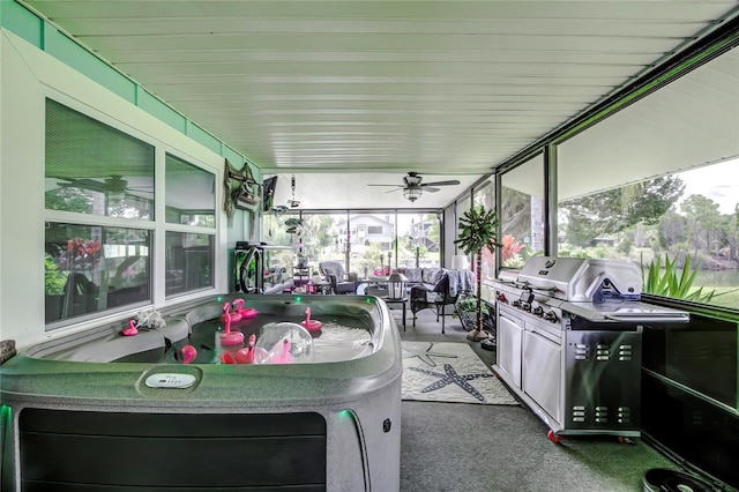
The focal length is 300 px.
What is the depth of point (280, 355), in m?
1.857
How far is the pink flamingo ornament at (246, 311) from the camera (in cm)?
311.7
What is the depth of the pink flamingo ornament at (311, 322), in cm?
277.4
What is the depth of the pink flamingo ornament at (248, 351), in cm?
181.2
